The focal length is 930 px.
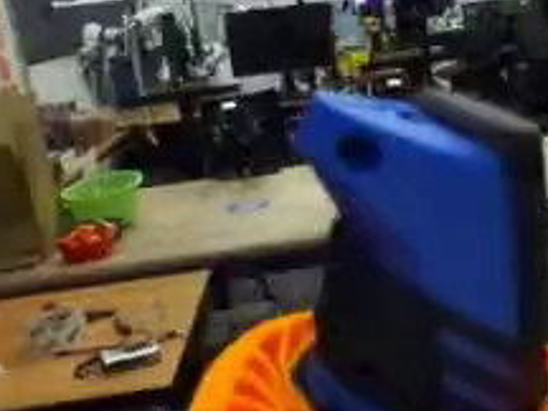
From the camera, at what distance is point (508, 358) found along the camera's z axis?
4.65 inches

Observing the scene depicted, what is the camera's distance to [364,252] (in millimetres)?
126

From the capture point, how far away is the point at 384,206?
0.404 ft

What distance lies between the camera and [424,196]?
12.0 cm

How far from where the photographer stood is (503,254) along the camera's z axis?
11.6cm
